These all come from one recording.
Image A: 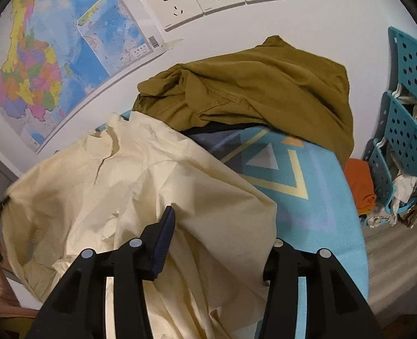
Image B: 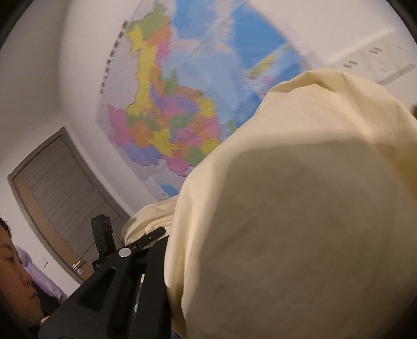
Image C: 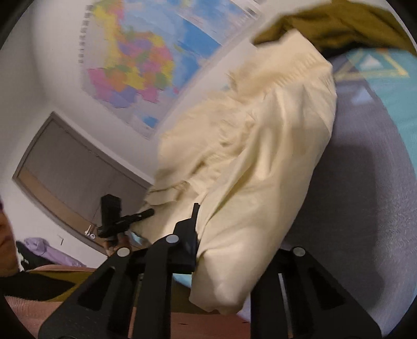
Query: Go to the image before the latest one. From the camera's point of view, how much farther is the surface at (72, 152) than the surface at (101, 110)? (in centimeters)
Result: Approximately 45.5 centimeters
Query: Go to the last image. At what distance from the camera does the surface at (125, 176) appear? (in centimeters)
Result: Approximately 140.0 centimeters
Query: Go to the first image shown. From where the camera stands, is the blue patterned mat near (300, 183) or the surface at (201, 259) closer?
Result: The surface at (201, 259)
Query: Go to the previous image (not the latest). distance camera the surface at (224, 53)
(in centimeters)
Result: Approximately 26.5 centimeters
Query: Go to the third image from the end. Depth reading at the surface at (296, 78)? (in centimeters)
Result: Approximately 18.1 centimeters
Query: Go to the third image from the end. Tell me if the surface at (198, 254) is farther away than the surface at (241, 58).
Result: No
